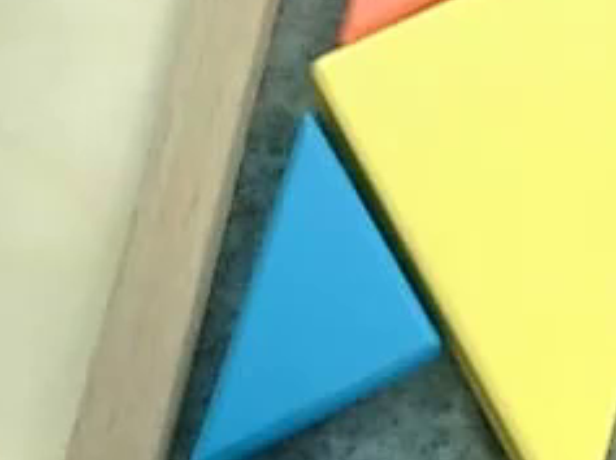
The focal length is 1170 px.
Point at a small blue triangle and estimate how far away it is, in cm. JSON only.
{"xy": [336, 326], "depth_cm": 14.0}
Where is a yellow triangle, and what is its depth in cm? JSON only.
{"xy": [515, 120], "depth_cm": 14.7}
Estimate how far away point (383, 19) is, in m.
0.15
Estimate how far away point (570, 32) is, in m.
0.15
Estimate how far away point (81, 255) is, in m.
0.15
